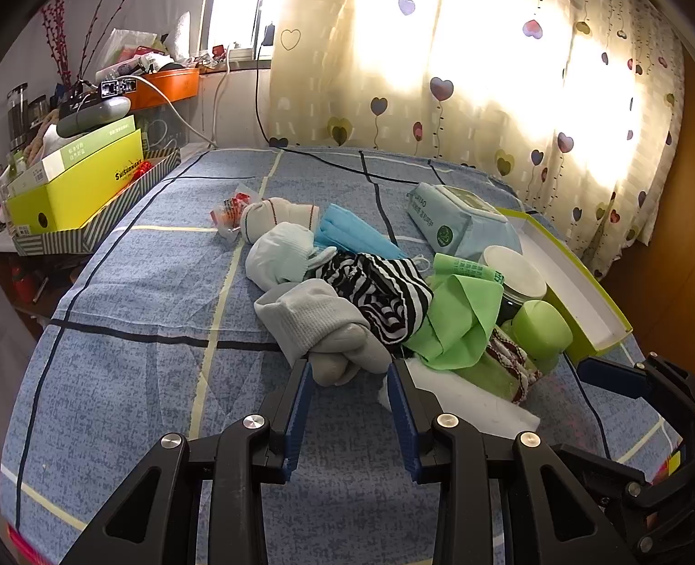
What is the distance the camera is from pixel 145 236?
0.27m

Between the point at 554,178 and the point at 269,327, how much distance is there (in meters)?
0.95

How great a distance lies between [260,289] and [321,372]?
108 millimetres

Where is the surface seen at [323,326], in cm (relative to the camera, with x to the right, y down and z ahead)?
(-1.4, 2.6, 16.2)

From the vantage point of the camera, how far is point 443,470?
0.06 m

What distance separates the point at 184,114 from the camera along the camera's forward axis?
55.0cm

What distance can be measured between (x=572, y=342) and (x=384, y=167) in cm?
46.6

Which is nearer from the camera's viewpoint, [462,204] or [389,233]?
[462,204]

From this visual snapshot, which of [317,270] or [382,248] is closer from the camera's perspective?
[317,270]

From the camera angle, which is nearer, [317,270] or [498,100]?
[317,270]

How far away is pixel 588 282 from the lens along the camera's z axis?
0.31 metres

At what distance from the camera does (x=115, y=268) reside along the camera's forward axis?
0.714 feet

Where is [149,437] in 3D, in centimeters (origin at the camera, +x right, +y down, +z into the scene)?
(-12.5, 9.5, 12.3)

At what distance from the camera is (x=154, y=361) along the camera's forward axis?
0.16 m

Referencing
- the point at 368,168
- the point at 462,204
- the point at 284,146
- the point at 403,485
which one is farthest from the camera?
the point at 284,146

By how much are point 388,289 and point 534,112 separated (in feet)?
2.52

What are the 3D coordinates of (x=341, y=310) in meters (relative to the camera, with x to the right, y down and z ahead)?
(-0.004, 0.017, 0.174)

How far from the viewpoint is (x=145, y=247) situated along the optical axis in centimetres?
25.2

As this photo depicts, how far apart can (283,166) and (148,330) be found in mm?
387

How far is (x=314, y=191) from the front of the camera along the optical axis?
0.39 meters

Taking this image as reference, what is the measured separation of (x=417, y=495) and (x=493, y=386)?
8.4cm

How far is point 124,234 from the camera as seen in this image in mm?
262

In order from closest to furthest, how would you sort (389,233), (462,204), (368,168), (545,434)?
(545,434)
(462,204)
(389,233)
(368,168)
